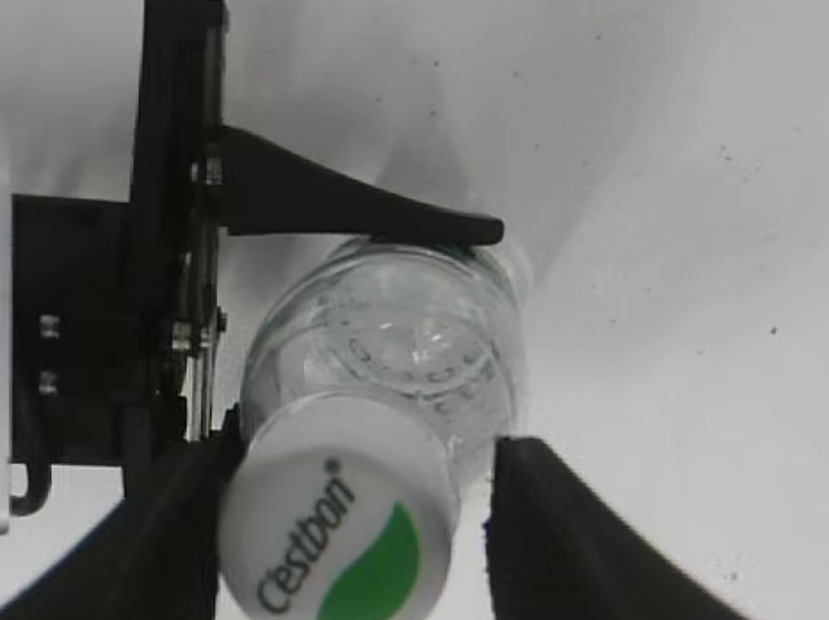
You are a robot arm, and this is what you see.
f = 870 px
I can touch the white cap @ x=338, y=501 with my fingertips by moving 0.1 inches to the left, 0.2 inches up and 0.3 inches back.
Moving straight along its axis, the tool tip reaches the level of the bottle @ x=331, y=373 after 1.9 inches.
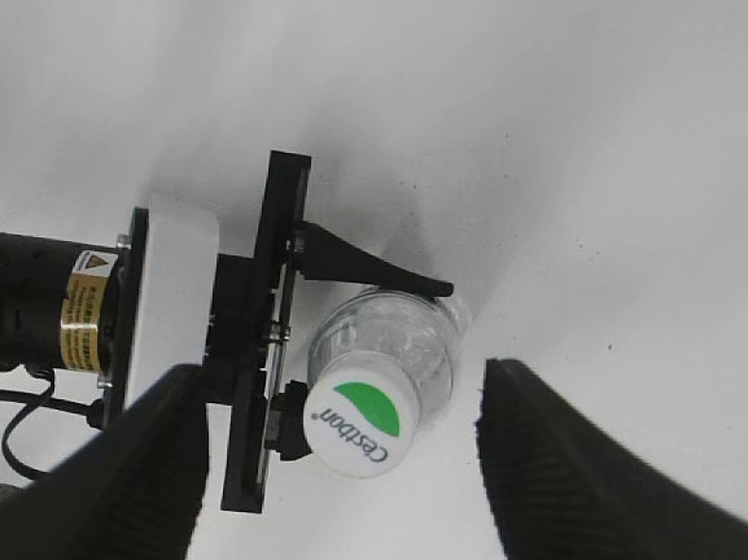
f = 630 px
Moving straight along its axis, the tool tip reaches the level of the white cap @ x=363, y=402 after 1.8 inches.
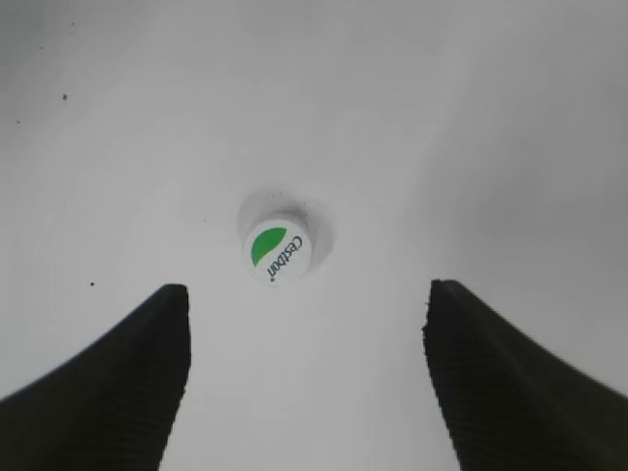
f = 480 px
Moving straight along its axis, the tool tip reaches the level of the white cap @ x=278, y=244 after 3.3 inches.
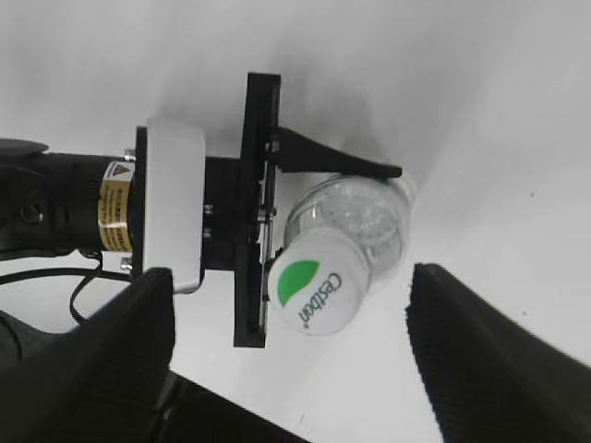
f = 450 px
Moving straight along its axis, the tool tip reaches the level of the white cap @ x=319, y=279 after 1.0 inches.
